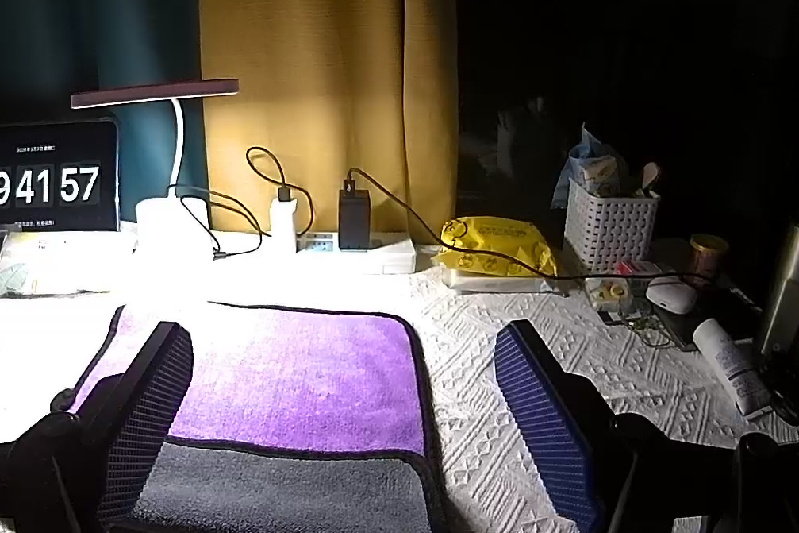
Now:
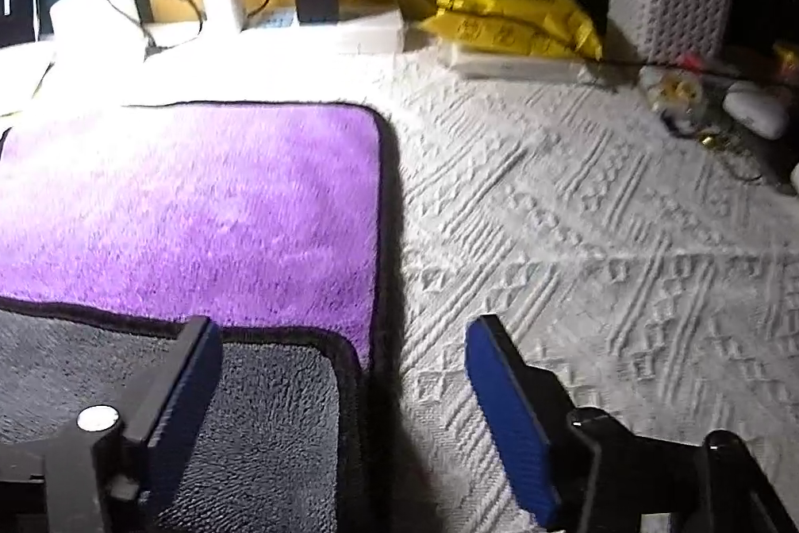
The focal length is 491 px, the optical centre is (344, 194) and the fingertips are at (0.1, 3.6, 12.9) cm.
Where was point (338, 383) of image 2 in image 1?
[418, 473]
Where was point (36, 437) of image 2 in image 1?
[241, 513]
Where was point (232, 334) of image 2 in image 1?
[345, 455]
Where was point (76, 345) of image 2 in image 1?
[243, 464]
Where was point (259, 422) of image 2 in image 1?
[374, 497]
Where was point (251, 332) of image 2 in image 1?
[357, 454]
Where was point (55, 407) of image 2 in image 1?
[244, 498]
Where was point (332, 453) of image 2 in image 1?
[422, 506]
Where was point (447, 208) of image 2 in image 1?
[458, 383]
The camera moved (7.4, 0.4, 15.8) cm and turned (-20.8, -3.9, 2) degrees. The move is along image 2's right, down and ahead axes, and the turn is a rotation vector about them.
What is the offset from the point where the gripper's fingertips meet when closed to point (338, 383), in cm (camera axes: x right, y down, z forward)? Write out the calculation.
In image 1: (418, 473)
Lens distortion: too large to triangulate
Depth ≈ 15.9 cm
Right of the camera ≈ -0.2 cm
Down from the camera ≈ 6.5 cm
From the fingertips = (right, down, depth) − fingertips = (-0.2, 6.5, 15.9) − (0.1, 3.6, 12.9) = (-0.3, 2.9, 3.0) cm
If I closed now, would that point be between the fingertips? no
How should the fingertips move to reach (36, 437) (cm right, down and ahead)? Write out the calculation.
In image 1: (241, 513)
Lens distortion: too large to triangulate
Depth ≈ 13.5 cm
Right of the camera ≈ -11.1 cm
Down from the camera ≈ 8.8 cm
From the fingertips = (right, down, depth) − fingertips = (-11.1, 8.8, 13.5) − (0.1, 3.6, 12.9) = (-11.2, 5.2, 0.6) cm
If I closed now, would that point be between the fingertips? no
